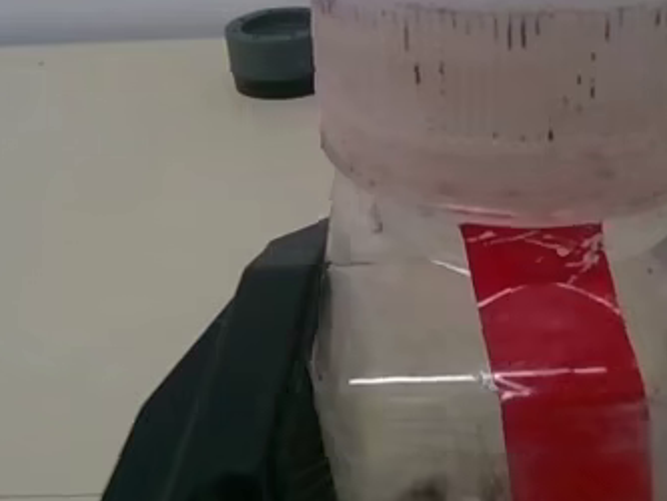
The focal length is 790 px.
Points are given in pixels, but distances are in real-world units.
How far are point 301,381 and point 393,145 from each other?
2.1 cm

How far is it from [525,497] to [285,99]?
408 mm

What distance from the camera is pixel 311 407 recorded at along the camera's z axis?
7.0 cm

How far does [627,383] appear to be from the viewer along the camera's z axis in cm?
6.0

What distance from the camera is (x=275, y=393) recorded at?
0.07 metres

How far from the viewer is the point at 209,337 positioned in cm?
7.6

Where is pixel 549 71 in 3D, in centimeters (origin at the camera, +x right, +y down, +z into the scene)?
(1.6, -1.3, 5.7)

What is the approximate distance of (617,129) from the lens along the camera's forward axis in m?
0.06

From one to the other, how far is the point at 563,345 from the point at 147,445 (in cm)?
3.4

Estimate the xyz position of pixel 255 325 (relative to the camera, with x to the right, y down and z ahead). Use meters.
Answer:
(-0.007, 0.007, 0.072)

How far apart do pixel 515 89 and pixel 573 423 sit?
0.03 meters

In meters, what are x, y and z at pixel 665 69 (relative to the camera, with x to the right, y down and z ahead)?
(0.025, -0.014, 0.056)

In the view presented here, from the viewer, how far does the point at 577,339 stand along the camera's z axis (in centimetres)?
6.3

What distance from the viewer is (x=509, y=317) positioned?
65mm

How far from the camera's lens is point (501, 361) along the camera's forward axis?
63 mm

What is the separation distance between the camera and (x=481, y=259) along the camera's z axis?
0.07 meters
